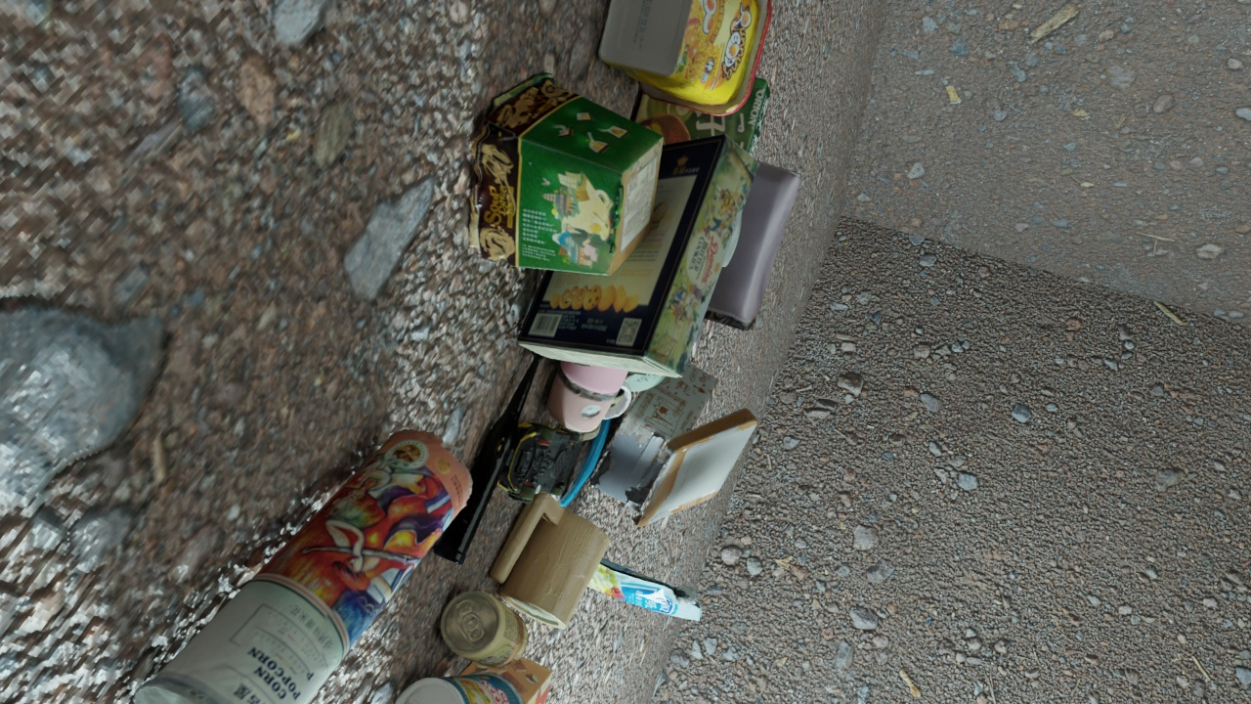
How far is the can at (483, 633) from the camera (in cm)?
84.3
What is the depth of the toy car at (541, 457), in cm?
85.9
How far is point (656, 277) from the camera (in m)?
0.697
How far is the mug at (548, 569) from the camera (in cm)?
94.3
